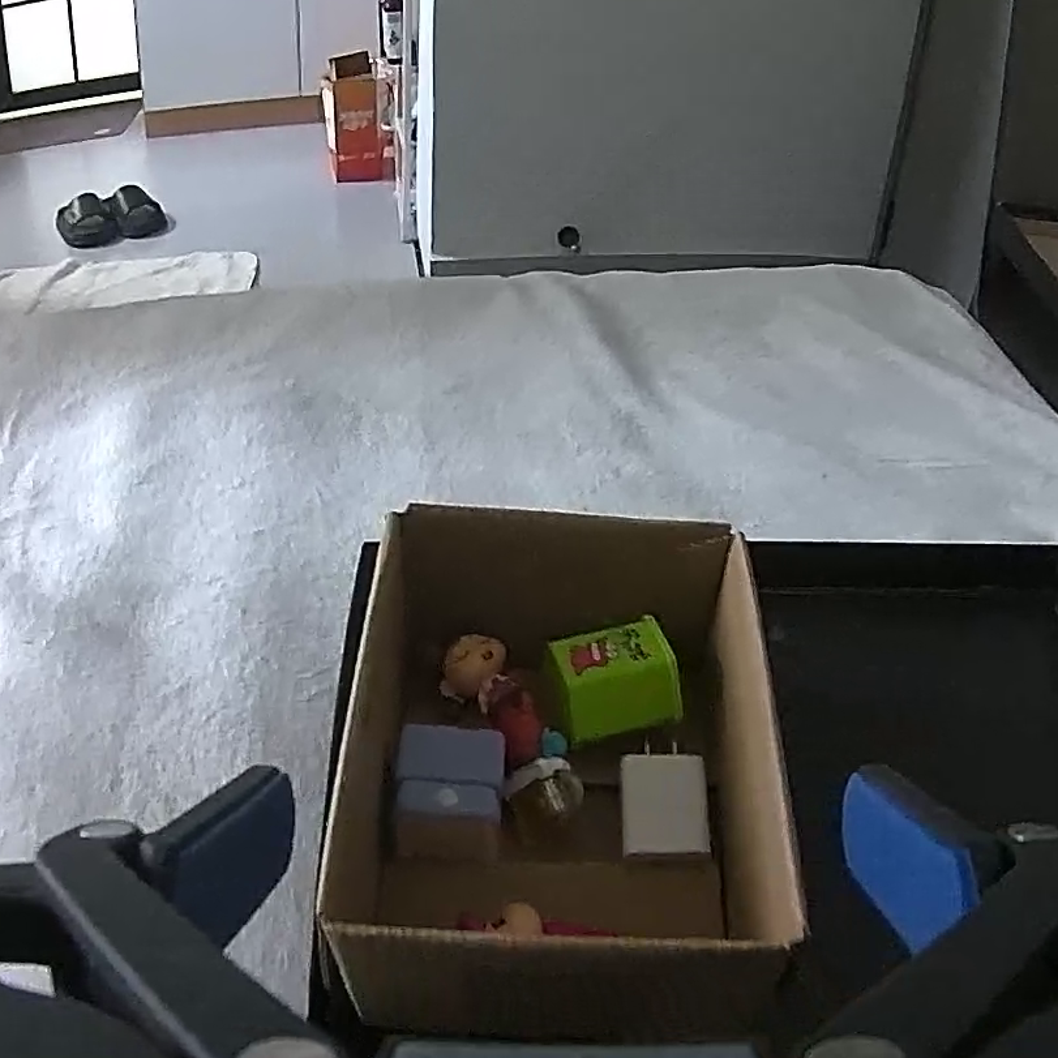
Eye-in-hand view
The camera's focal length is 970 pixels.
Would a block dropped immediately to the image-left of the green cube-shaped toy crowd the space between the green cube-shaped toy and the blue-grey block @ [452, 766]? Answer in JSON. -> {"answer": "yes"}
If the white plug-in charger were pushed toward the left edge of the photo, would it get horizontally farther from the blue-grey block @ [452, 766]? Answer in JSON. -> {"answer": "no"}
